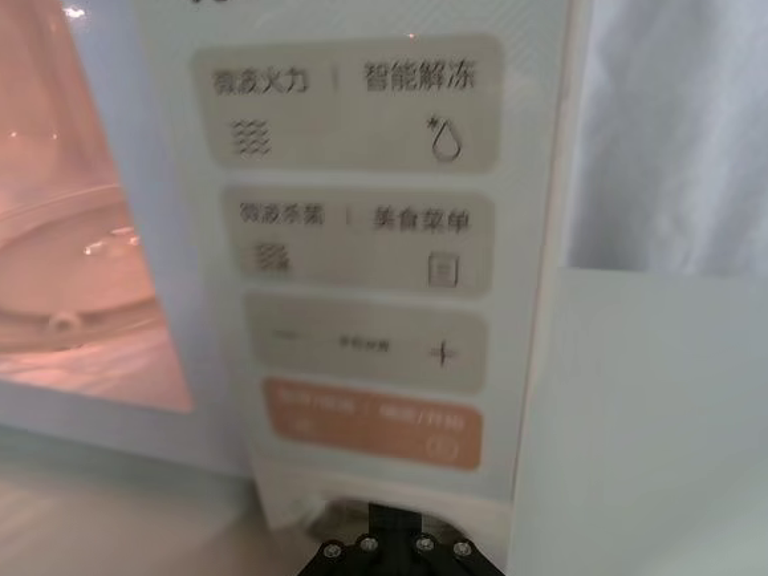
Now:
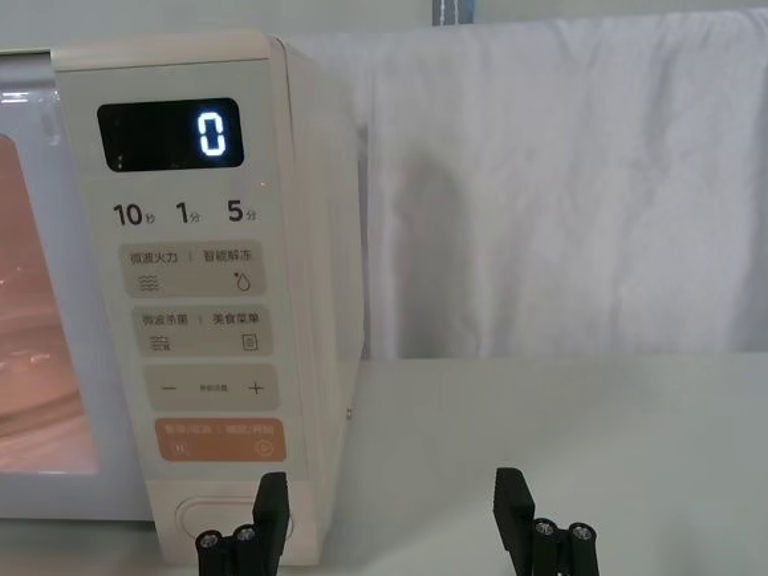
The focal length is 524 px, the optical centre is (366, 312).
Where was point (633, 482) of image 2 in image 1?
out of view
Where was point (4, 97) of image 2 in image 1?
out of view
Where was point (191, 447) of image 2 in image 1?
[320, 427]
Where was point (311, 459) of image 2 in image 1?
[520, 473]
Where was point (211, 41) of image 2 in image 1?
out of view
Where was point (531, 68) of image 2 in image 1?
out of view
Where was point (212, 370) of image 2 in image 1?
[365, 314]
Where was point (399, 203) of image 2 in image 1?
[611, 45]
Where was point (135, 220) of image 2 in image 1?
out of view
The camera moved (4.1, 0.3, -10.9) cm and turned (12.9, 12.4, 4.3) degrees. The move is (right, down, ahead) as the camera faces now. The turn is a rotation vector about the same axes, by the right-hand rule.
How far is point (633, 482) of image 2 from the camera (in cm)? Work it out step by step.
Match in image 1: out of view, so can't triangulate
Depth ≈ 32.6 cm
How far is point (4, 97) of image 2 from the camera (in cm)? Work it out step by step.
Match in image 1: out of view, so can't triangulate
Depth ≈ 18.7 cm
